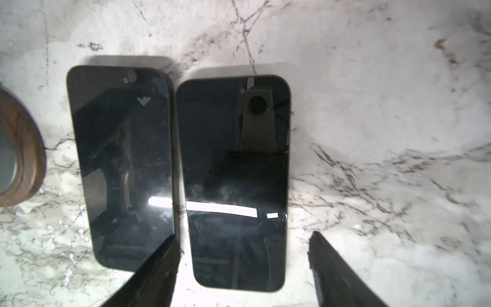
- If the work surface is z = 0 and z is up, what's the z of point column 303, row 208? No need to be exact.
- 0 inches
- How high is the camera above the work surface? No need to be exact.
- 5 inches
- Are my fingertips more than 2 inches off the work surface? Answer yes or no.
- No
